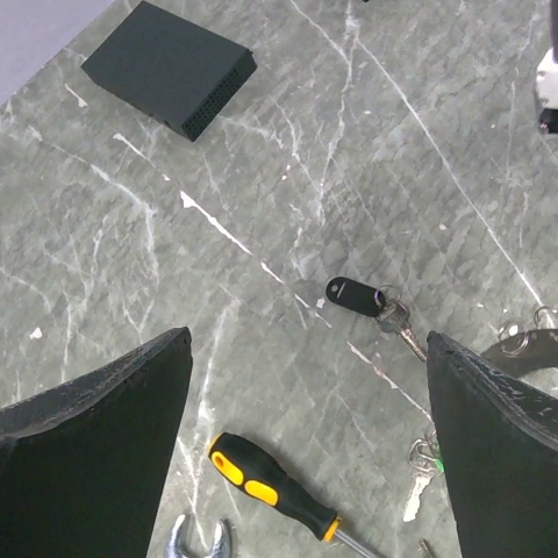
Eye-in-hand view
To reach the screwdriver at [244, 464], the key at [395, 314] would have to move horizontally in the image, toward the left.
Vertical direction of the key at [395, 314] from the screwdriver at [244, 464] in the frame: up
